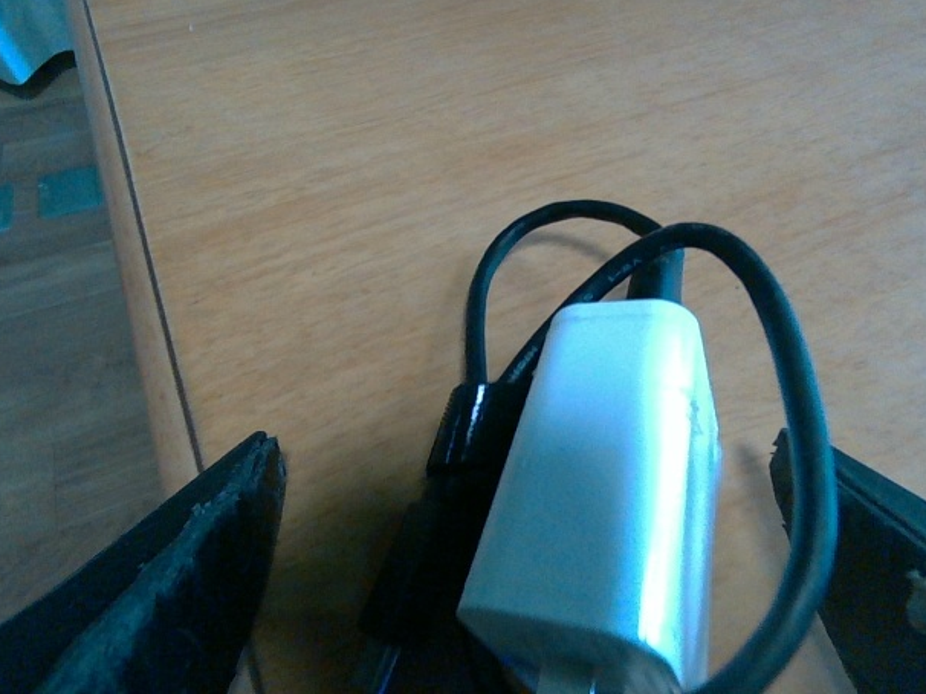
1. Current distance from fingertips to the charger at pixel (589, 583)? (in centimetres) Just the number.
3.5
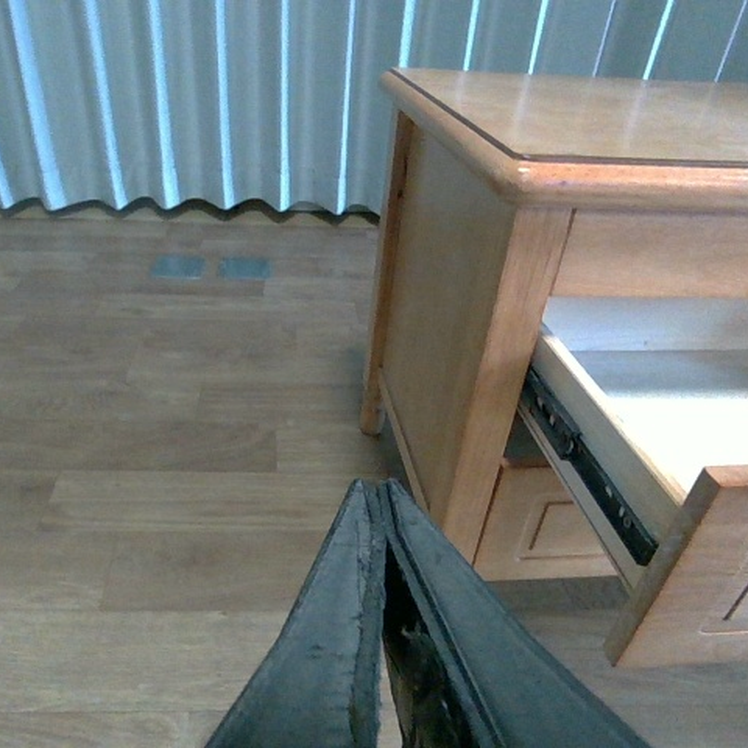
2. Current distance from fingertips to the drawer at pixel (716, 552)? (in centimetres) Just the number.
27.7
